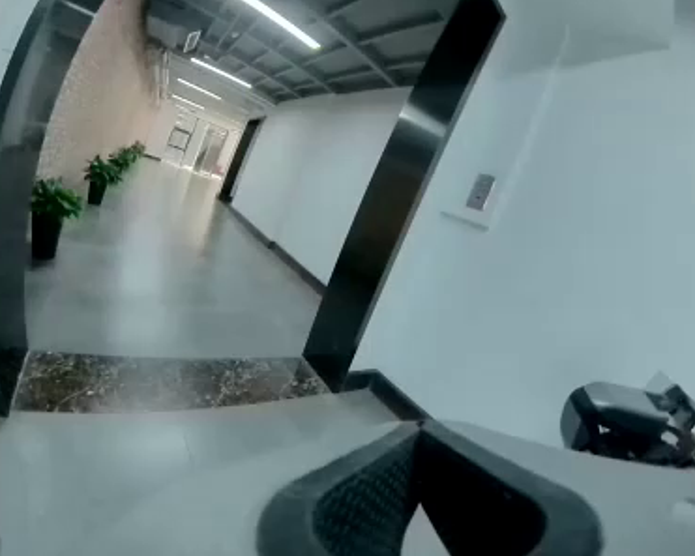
Operator: Give me the depth of the surface at <285, 424>. Use centimeters.
Robot: 126 centimetres.
Operator: How far is the surface at <362, 281> from the surface at <650, 103> (centimeters)?
Robot: Estimated: 183 centimetres.
Operator: Camera-to-surface at <501, 180> range (centimeters)?
Robot: I'd say 134 centimetres.
Operator: How far away does the surface at <413, 240> sit from the point where this was shot (centimeters)?
Robot: It's 156 centimetres away.
Operator: The surface at <265, 307> is how far from the camera (centimeters)?
Robot: Roughly 245 centimetres.
